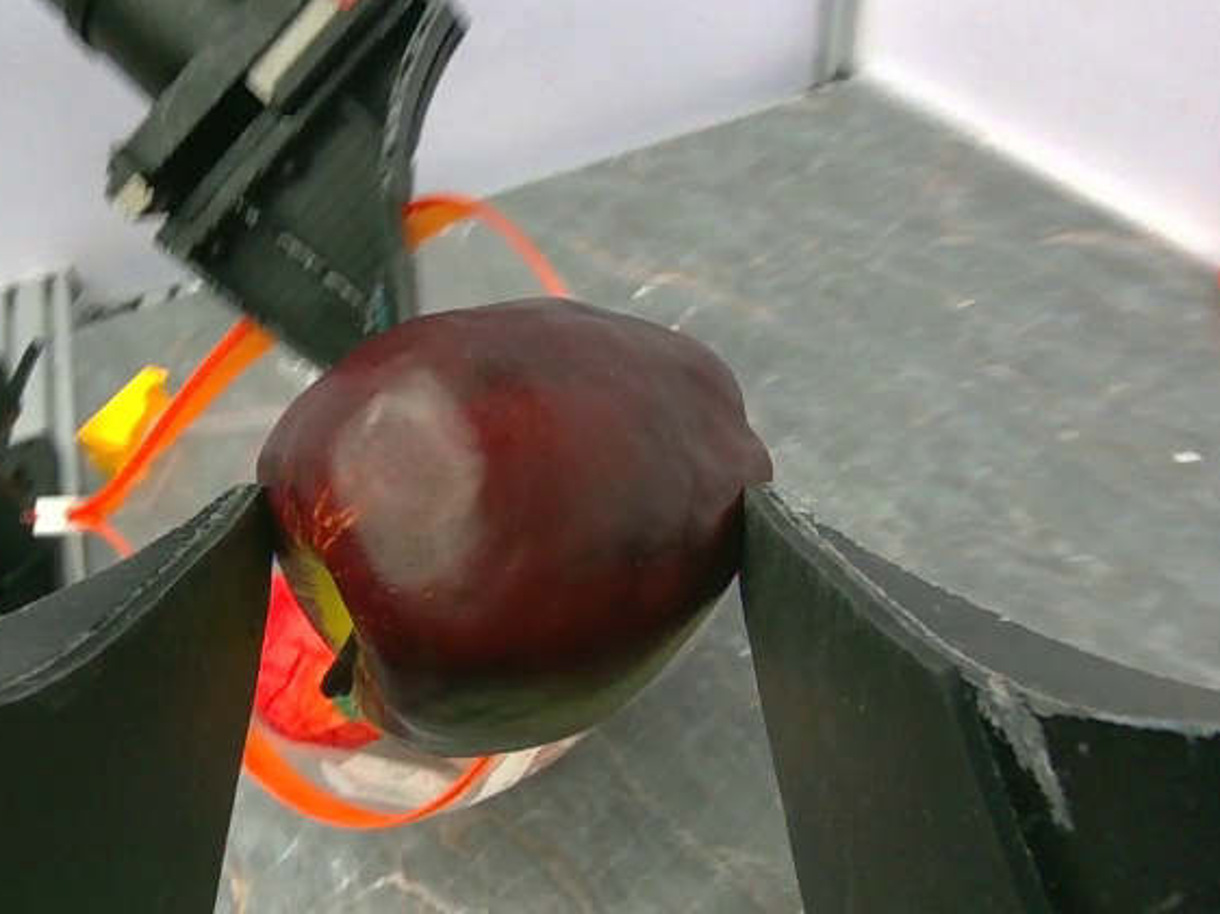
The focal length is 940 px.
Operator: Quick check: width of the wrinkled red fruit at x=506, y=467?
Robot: about 0.079m
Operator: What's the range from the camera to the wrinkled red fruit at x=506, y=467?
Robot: about 0.125m
